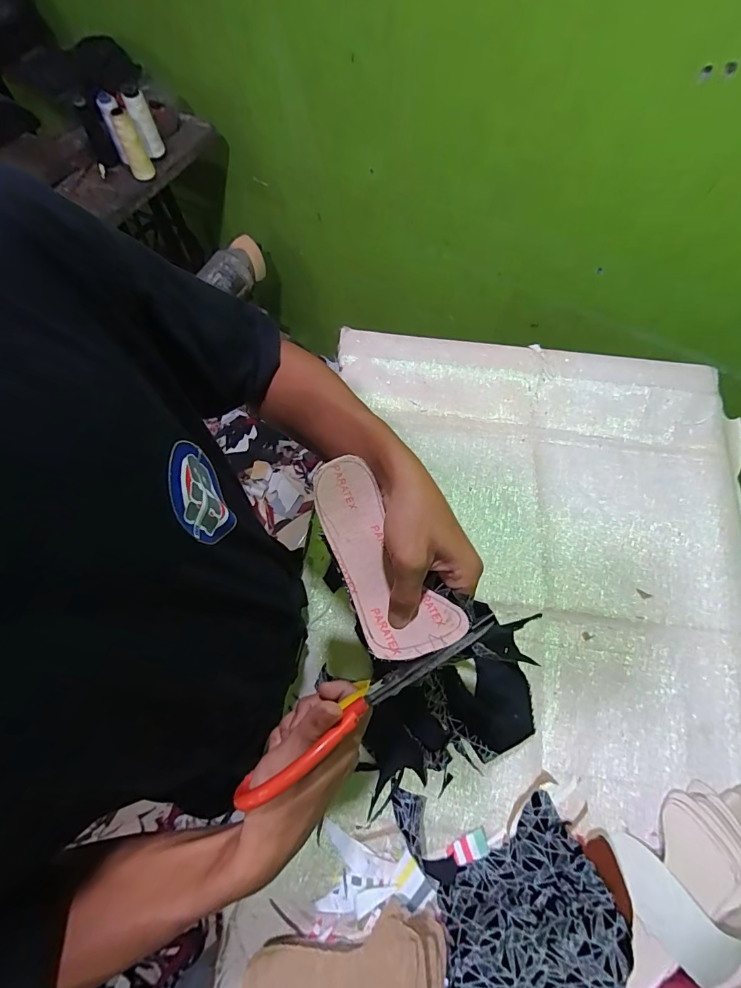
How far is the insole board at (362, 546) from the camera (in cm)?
31.9
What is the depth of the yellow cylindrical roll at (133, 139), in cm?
87.1
